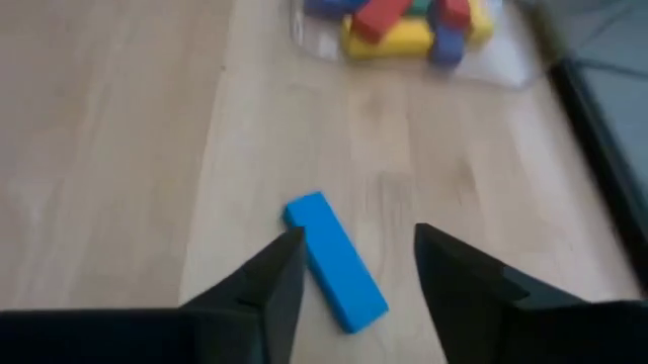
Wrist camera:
### Where in the image do you see the flat light-blue wooden bar, and how far from the camera (in inches)? If something is missing from the image, reply 'absent'.
(x=334, y=262), 6.9 in

### Looking at this photo, what's the depth of the surface at (x=137, y=115)?
I'd estimate 7.9 in.

### the camera and the surface at (x=256, y=131) more than 19 in apart?
No.

